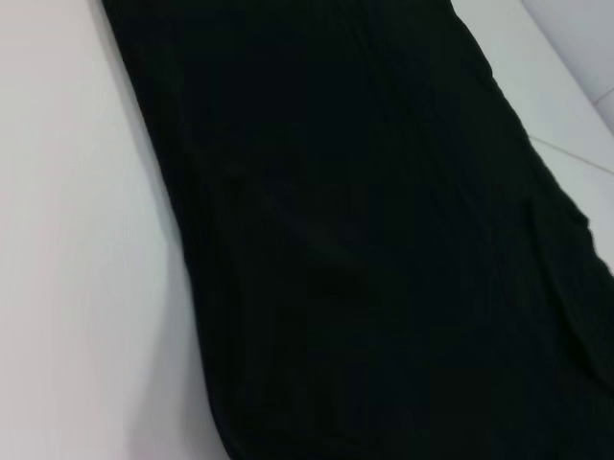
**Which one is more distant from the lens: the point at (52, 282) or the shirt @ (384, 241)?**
shirt @ (384, 241)

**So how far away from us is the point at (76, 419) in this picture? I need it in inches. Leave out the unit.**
7.3

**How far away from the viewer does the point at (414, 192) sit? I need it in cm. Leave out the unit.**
41.3

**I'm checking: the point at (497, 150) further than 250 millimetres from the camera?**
Yes.

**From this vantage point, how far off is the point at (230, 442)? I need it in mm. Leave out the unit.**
215

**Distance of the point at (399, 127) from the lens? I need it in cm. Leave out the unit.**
45.6

